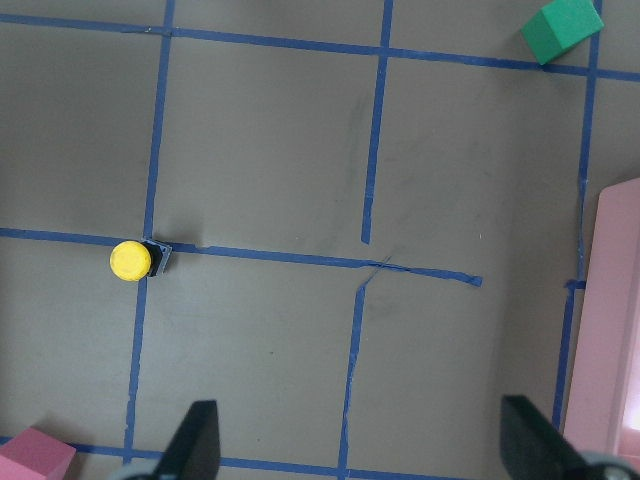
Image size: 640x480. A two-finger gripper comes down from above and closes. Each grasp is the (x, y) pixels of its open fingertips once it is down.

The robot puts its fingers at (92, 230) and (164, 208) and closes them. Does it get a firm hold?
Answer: No

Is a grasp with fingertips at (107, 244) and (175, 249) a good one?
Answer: Yes

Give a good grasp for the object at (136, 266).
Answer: [[135, 230], [144, 288]]

